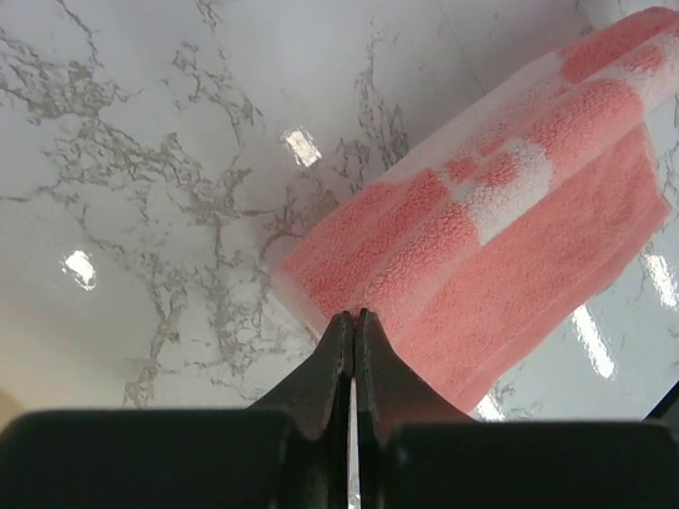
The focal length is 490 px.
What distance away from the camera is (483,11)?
10.00 inches

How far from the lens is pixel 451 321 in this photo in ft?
0.906

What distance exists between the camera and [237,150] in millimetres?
222

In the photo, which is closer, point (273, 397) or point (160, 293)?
point (273, 397)

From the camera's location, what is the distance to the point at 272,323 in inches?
9.58

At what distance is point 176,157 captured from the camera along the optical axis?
213 millimetres

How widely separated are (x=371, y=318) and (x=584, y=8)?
0.822 ft

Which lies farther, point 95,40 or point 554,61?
point 554,61

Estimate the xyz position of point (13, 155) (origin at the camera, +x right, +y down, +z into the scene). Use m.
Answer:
(-0.125, -0.038, 0.192)

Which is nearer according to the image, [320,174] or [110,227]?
[110,227]

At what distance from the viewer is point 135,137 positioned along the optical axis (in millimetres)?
206

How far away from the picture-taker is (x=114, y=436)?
0.110ft

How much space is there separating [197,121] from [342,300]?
10.5 centimetres

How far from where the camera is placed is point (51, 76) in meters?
0.192

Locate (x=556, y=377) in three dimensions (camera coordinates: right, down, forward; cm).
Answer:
(14.8, 8.4, 32.5)

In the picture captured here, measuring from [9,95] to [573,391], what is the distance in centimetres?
35.9

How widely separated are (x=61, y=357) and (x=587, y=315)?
0.309 metres

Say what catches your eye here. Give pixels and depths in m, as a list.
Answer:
- towel [516,248]: 0.283 m
